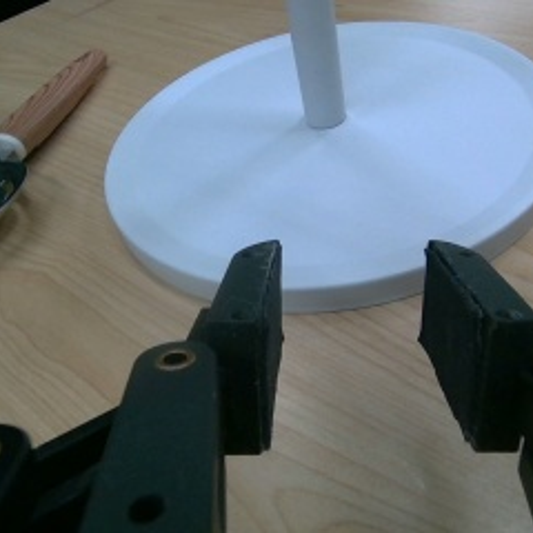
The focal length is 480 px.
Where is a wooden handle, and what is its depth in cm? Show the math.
Pixel: (34, 121)
Edges: (45, 87), (70, 112)
Apparent size = √((70 − 45)² + (112 − 87)²) = 35 px
Physical size ≈ 2.0 cm
Depth = focal length × physical size ÷ apparent size = 480 × 2.0 ÷ 35 = 27.4 cm
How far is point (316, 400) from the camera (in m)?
0.142
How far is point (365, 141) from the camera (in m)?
0.209
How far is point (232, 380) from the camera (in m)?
0.074
